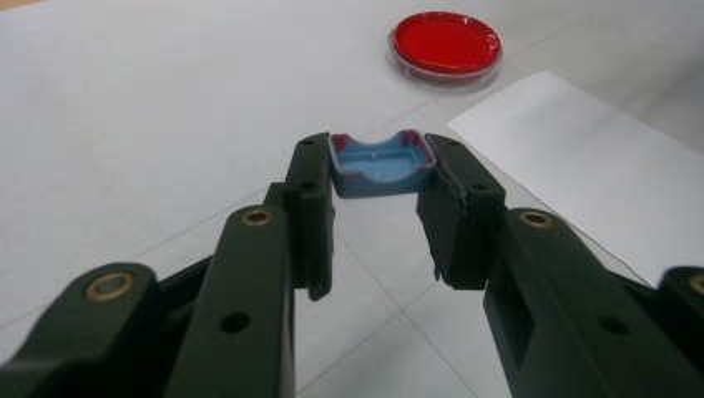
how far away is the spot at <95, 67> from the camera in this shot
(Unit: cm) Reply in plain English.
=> Roughly 25.1 cm from the viewpoint.
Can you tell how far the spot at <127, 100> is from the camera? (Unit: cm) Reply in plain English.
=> Roughly 23.1 cm from the viewpoint.
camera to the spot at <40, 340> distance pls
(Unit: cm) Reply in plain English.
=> Around 4.8 cm.
